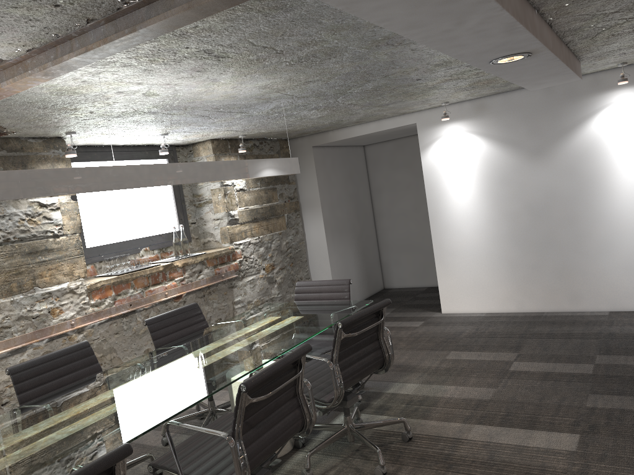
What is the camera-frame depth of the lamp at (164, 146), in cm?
458.9
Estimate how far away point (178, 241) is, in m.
4.910
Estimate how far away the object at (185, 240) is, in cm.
502.6
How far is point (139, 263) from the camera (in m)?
4.604
